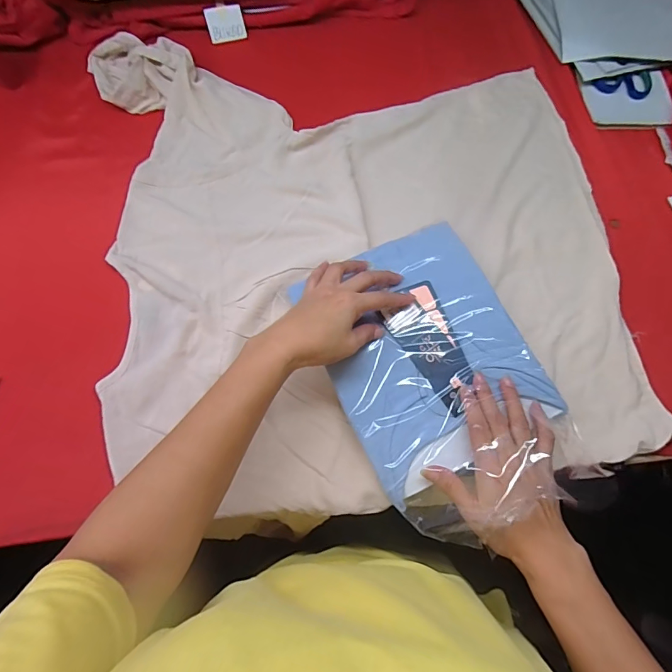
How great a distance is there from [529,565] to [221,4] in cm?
79.7

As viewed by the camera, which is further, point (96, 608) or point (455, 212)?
point (455, 212)

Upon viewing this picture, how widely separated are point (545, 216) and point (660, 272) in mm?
154

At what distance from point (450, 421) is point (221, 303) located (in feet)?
0.932

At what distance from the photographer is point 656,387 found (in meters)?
0.433

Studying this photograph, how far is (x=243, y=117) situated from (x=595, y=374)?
555 mm

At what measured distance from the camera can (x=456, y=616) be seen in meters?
0.254

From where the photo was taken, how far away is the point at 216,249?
0.492 m

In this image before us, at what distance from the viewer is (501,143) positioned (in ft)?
1.752

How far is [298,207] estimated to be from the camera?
1.673 feet

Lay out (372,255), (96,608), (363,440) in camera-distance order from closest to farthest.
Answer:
1. (96,608)
2. (363,440)
3. (372,255)

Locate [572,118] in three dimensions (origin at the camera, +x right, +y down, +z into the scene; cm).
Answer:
(34.0, -31.2, 55.0)

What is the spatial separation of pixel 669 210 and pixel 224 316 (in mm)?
588

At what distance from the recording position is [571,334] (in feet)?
1.485

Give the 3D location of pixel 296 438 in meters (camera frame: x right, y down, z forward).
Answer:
(-0.040, 0.106, 0.421)

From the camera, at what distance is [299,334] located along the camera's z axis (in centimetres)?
34.9

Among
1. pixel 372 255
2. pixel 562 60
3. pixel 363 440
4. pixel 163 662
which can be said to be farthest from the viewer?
pixel 562 60

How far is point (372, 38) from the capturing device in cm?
62.7

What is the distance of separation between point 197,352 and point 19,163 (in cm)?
34.9

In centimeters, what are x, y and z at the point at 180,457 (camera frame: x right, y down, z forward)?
(-11.6, 9.1, 30.8)

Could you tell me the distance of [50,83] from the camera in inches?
22.85

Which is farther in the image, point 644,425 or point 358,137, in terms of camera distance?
point 358,137

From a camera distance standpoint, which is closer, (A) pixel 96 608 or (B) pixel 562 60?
(A) pixel 96 608
